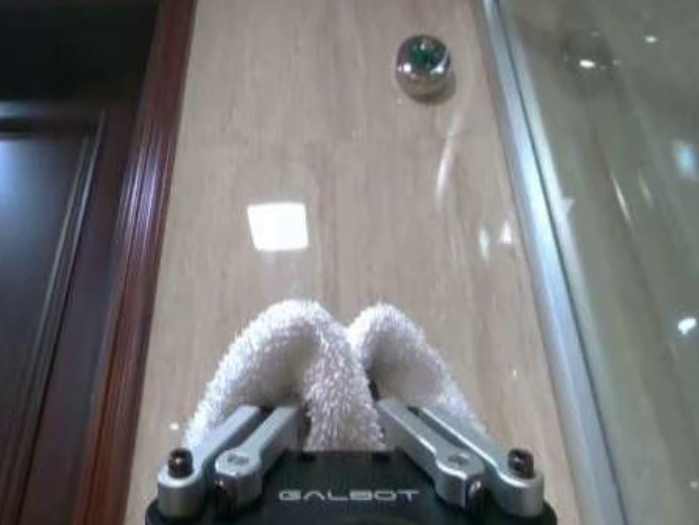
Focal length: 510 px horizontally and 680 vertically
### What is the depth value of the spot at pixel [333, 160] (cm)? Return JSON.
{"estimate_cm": 77.0}

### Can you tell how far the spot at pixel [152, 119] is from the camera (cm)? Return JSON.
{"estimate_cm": 78.4}

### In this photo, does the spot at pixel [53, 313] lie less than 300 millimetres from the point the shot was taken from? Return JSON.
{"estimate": false}

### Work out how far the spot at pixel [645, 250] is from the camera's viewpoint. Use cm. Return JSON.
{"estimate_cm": 50.1}

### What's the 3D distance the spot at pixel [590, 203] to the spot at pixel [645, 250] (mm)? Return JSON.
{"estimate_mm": 136}

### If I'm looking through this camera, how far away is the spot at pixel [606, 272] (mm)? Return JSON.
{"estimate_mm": 592}

